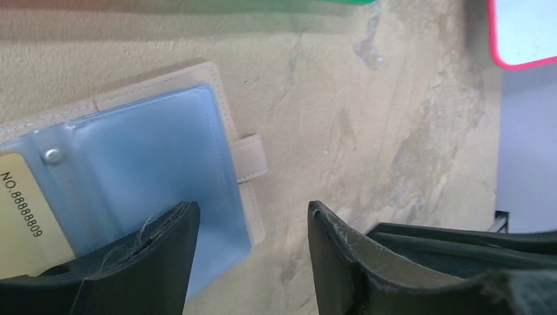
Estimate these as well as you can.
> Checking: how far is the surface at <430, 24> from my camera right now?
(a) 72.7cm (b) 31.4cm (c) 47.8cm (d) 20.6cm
b
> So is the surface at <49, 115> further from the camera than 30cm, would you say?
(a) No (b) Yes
a
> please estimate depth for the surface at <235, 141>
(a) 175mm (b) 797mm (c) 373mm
a
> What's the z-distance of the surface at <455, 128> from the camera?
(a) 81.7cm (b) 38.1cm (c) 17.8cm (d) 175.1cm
b
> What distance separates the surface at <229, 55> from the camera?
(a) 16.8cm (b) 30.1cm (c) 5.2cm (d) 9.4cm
a
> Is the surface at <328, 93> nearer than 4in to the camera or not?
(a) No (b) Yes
a
